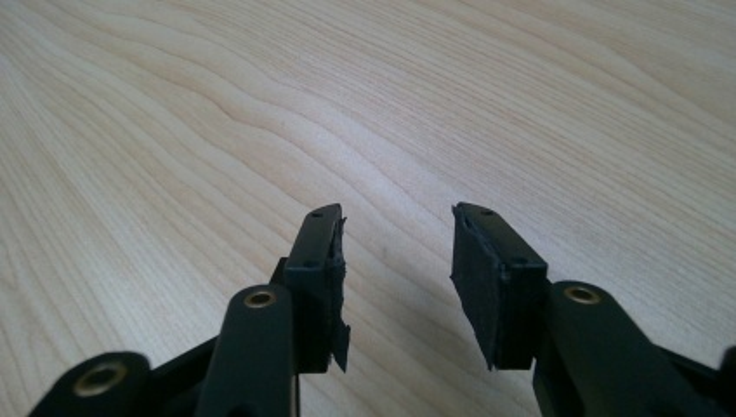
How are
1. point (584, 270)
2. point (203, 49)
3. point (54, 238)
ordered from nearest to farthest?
point (584, 270)
point (54, 238)
point (203, 49)

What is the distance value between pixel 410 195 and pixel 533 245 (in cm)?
4.7

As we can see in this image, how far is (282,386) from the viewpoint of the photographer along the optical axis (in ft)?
0.162

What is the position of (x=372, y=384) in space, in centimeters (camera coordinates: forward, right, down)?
(11.6, 0.2, 5.4)

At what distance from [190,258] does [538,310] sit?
0.123m

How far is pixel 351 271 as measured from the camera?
133 mm

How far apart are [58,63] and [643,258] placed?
28.9 centimetres

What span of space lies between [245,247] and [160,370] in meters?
0.083

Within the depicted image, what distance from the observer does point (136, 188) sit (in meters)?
0.160

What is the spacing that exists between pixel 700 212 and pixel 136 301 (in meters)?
0.202

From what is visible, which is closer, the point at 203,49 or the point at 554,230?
the point at 554,230

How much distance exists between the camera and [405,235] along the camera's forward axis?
5.41 inches

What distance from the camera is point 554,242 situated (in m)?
0.130

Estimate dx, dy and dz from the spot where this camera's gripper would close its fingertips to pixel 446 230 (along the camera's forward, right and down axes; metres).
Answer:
(0.024, 0.020, 0.001)

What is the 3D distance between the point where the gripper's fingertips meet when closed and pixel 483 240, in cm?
3.7

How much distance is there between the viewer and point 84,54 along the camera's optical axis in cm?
20.6

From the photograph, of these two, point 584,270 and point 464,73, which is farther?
point 464,73

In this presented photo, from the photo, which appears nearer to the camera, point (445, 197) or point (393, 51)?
point (445, 197)

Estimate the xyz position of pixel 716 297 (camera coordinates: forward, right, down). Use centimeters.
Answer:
(11.6, 10.8, 2.8)

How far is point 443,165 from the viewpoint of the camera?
0.488 ft

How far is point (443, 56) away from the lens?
0.574ft

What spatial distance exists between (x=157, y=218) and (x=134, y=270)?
2.2 cm

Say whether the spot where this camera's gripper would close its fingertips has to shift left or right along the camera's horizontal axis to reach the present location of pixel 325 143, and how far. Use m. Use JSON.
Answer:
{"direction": "left", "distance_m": 0.027}

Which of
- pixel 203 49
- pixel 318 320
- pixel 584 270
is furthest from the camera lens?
pixel 203 49

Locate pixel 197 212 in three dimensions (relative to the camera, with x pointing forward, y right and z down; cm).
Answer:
(15.1, -6.8, 0.2)

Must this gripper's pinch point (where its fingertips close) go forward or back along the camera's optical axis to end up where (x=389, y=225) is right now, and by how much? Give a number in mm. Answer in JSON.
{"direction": "forward", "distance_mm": 28}

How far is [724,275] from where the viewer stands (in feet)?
0.390
